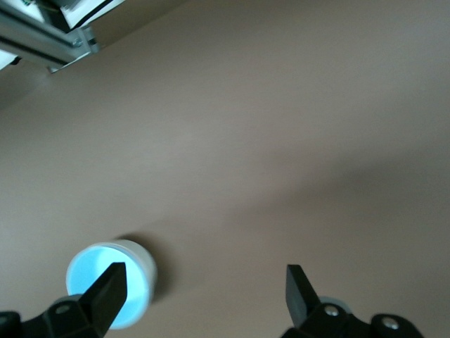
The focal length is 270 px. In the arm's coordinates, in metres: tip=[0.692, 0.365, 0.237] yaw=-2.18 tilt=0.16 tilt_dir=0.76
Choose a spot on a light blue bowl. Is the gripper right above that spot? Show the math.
Light blue bowl: at (86, 267)
Going straight down, the gripper lands at: (243, 197)
Offset right in the picture ≈ -0.234 m
Offset up in the picture ≈ -0.105 m
Picture right, in the arm's axes = (cos(yaw), sin(yaw)) = (cos(-2.18), sin(-2.18)) = (-0.572, -0.820)
Picture up, in the arm's axes = (-sin(yaw), cos(yaw)) = (0.820, -0.572)
Move = offset right × picture right + offset up × picture up = -0.234 × (-0.572, -0.820) + (-0.105) × (0.820, -0.572) = (0.048, 0.252) m
Goal = tip + move = (0.692, 0.365) + (0.048, 0.252) = (0.740, 0.617) m
Distance to move = √(0.048² + 0.252²) = 0.257 m
Lined up (within 0.02 m)? 0.257 ≥ 0.02, so no
